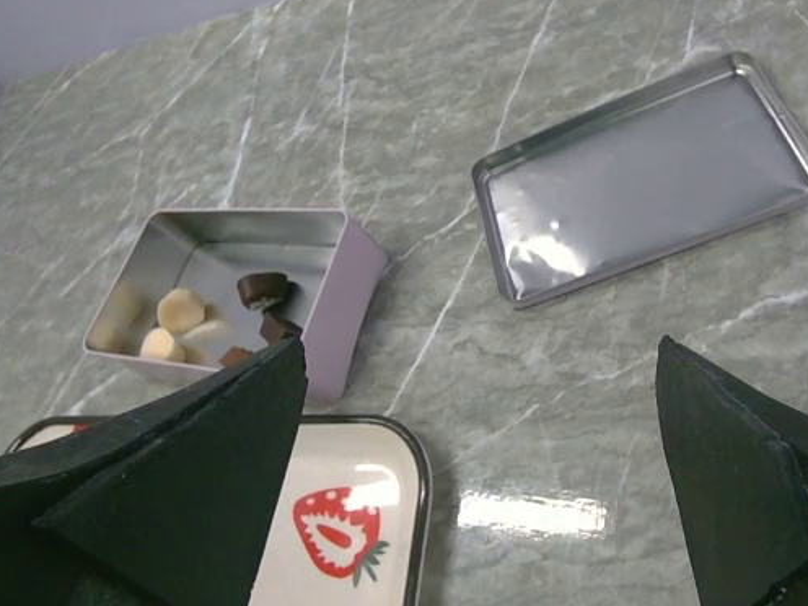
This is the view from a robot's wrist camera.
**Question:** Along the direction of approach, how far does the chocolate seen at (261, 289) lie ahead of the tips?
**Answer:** approx. 18.9 cm

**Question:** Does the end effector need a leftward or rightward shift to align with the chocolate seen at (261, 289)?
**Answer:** left

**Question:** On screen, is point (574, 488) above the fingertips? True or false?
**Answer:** false

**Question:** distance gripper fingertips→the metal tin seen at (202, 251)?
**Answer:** approx. 42.8 cm

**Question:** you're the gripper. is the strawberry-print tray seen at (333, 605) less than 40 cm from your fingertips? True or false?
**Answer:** true

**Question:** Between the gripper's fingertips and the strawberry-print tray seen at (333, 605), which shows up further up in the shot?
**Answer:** the gripper's fingertips

